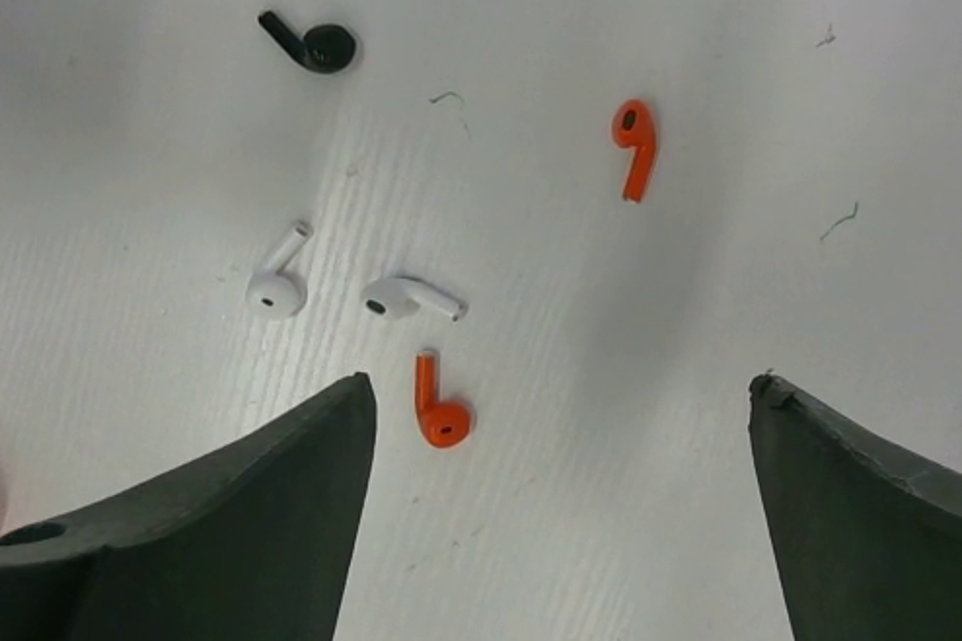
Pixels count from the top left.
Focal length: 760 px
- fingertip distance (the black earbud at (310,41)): 155mm
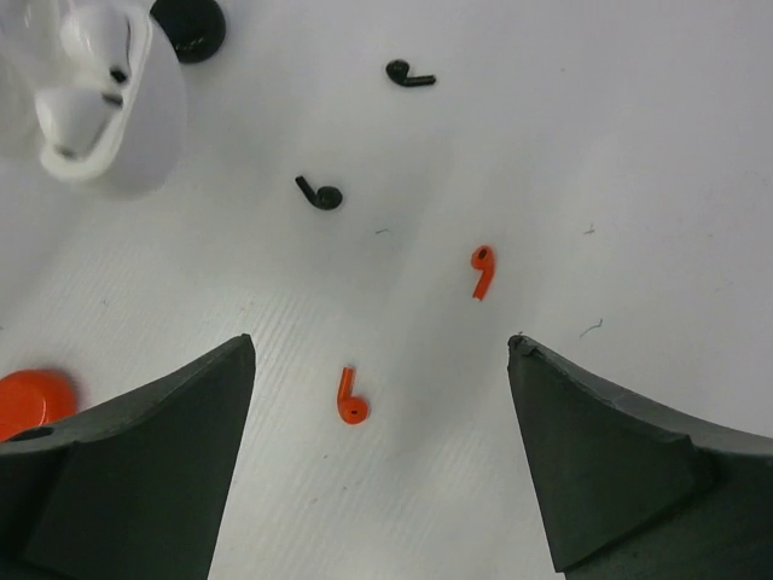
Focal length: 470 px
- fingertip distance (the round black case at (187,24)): 269mm
